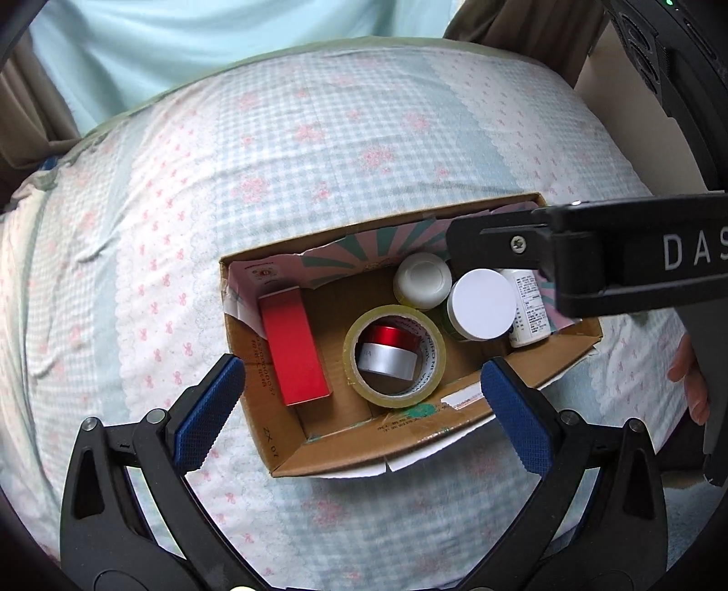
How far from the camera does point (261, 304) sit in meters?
0.24

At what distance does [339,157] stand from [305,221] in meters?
0.11

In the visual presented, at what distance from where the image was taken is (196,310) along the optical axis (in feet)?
0.92

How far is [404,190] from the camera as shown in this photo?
34.0cm

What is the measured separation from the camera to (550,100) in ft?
1.47

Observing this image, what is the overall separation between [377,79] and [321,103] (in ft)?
0.41

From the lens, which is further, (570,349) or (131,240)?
(131,240)

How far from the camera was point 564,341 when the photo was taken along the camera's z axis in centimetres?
23.3

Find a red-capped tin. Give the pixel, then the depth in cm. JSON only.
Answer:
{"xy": [388, 350], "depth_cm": 23.5}

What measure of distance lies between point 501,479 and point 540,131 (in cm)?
57.3

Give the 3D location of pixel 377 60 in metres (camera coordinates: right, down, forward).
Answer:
(0.027, -0.442, 0.438)

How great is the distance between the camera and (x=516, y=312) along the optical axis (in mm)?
243

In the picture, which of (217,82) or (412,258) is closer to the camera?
(412,258)

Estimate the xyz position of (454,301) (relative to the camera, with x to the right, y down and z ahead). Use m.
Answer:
(0.083, 0.020, 0.247)

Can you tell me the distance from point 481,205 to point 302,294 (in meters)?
0.19

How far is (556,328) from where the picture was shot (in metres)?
0.26

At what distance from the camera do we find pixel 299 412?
0.826ft
